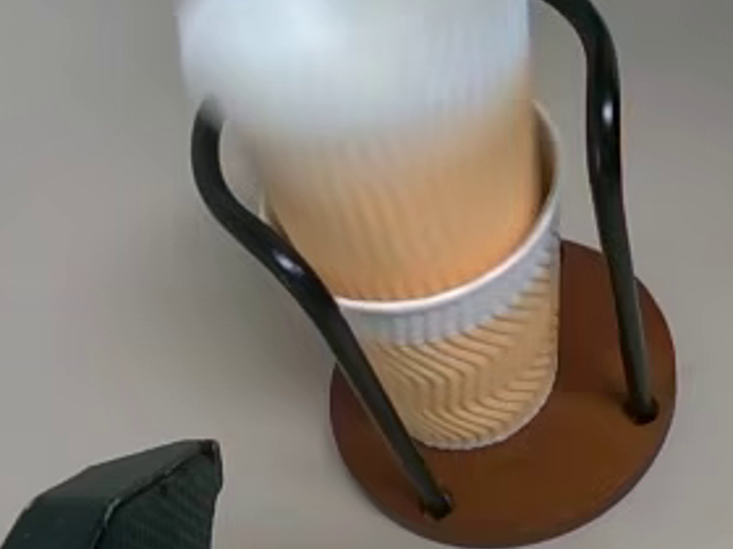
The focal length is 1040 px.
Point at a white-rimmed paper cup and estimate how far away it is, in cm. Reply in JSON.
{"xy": [399, 168], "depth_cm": 19.3}
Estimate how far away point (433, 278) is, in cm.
22.1
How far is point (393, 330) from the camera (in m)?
0.228
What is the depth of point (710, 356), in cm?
30.3
